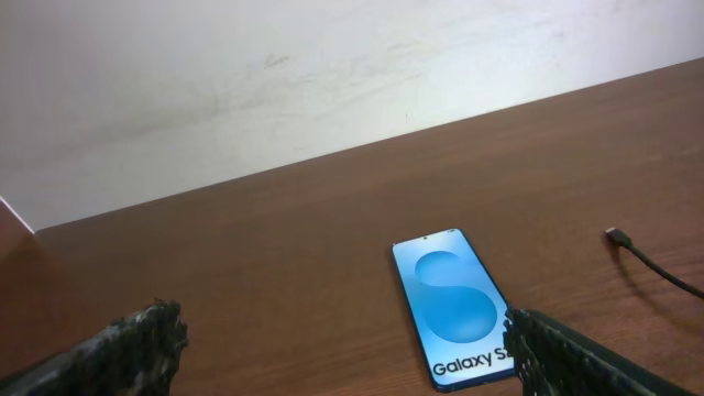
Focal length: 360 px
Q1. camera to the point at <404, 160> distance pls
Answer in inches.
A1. 21.6

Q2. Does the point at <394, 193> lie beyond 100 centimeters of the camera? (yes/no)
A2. No.

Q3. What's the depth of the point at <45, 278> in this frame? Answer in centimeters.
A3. 50.0

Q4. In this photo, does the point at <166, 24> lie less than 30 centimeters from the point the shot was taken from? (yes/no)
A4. No.

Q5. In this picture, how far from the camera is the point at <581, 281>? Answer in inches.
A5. 11.5

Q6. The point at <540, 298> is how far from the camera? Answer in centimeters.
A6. 28.8

